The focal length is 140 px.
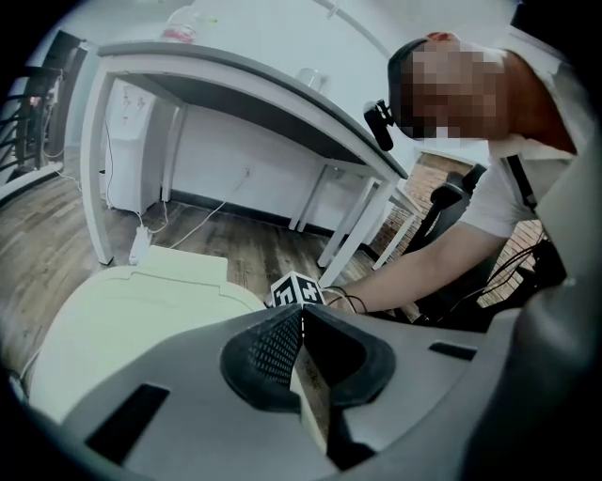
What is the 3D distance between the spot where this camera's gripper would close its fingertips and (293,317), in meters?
0.02

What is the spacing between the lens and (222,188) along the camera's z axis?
1.01 m

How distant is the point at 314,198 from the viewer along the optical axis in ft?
4.28

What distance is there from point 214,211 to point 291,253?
27.54 inches

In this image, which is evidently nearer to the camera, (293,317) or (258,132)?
(293,317)

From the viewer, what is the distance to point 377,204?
596 millimetres

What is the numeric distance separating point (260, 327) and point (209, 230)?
3.128ft

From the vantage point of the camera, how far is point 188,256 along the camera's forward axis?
0.499ft

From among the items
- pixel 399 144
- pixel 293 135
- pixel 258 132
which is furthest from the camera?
pixel 399 144

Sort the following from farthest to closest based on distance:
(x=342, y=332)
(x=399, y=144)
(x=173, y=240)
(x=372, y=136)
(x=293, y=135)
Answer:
(x=399, y=144) → (x=293, y=135) → (x=173, y=240) → (x=372, y=136) → (x=342, y=332)

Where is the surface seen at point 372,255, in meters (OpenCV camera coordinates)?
(0.890, 0.250, 1.651)

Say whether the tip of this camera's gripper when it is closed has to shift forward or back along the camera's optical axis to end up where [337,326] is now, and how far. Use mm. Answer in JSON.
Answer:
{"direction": "back", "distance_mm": 38}

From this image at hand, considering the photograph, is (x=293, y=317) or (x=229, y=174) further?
(x=229, y=174)

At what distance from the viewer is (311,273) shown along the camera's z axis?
0.91 metres

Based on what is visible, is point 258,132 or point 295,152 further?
point 295,152

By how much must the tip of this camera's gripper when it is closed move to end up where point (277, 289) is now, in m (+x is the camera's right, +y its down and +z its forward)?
(-0.048, 0.041, 0.123)

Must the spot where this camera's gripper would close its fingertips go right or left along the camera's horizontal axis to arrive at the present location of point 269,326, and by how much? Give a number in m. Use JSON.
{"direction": "left", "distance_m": 0.026}

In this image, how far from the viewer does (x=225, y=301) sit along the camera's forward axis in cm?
12.3

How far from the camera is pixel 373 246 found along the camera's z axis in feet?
5.50

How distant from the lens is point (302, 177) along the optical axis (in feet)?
3.89

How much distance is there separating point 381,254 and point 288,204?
123.3 cm

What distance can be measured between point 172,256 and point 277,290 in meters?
0.17

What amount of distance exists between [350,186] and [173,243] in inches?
58.41

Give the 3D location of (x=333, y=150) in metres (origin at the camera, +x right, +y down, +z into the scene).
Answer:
(0.178, -0.470, 0.714)

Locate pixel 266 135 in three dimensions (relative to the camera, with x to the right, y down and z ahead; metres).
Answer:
(-0.254, -0.731, 0.905)

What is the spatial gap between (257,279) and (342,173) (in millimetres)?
1077

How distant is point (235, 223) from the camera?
1.04m
